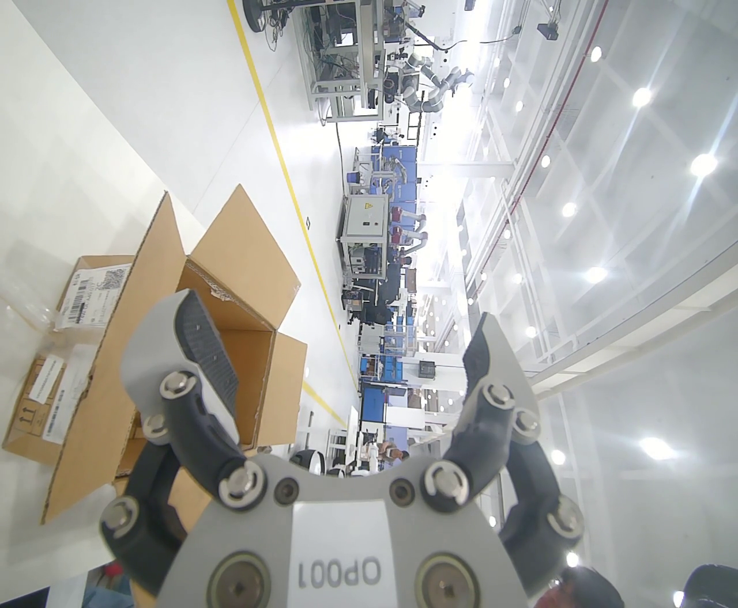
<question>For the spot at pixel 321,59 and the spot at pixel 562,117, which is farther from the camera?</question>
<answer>the spot at pixel 562,117</answer>
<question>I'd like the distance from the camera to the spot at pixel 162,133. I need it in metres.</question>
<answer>1.17 metres</answer>
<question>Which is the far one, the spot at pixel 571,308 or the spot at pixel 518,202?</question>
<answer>the spot at pixel 518,202</answer>
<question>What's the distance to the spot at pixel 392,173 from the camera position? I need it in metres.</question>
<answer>5.85 metres</answer>
